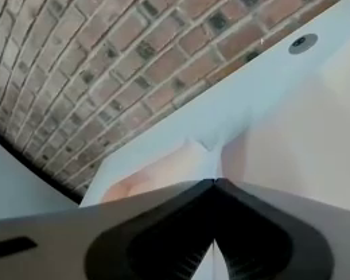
Question: i need the depth for the point at (x=63, y=77)
A rough figure will do.
Answer: 22 inches

Question: does the point at (x=344, y=30) exceed 16 inches in distance from the camera
Reply YES or NO.
Answer: NO

Question: what depth is the point at (x=245, y=37) at
A rough figure will do.
Answer: 15 inches

Question: Depth reading at the point at (x=229, y=123)? A rough figure will do.
Answer: 13 inches

Question: What's the range from the camera to the point at (x=198, y=13)? A rough figure will do.
Answer: 14 inches

Question: the point at (x=291, y=56) further than 8 inches from cam
Reply YES or NO.
Answer: YES

